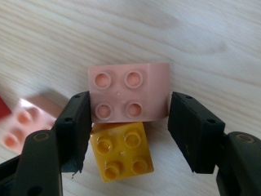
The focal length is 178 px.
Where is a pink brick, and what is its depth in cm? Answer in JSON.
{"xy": [128, 86], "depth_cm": 8.4}
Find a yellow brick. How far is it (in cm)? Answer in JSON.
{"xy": [122, 156], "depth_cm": 8.7}
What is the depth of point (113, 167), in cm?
8.5
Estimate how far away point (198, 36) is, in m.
0.108
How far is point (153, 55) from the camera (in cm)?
11.1
